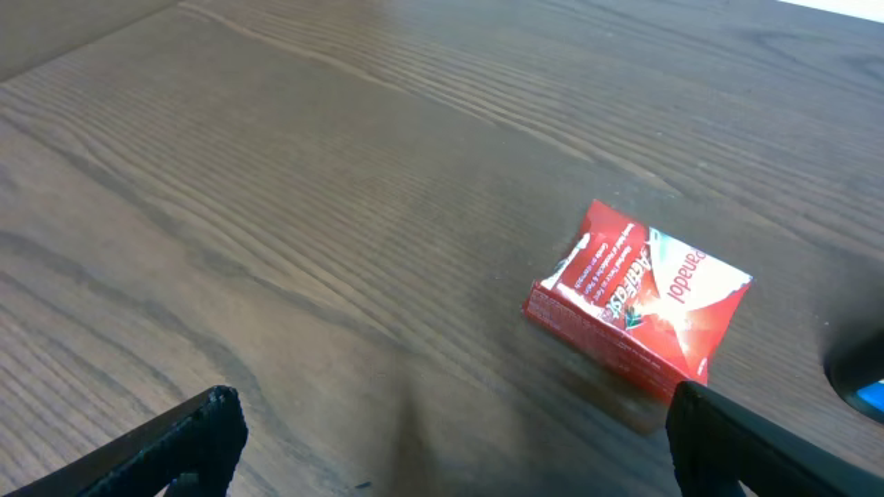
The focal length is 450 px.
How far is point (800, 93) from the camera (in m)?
0.361
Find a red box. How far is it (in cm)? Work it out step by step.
Location: (640, 296)
Opposite edges: (559, 264), (717, 343)
Size in the image = √((717 − 559)² + (343 − 264)²) = 177 px
Physical size ≈ 7.5 cm
Distance = focal length × physical size ÷ size in the image = 450 × 7.5 ÷ 177 = 19.1 cm
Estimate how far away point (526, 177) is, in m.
0.299
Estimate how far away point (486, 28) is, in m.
0.422
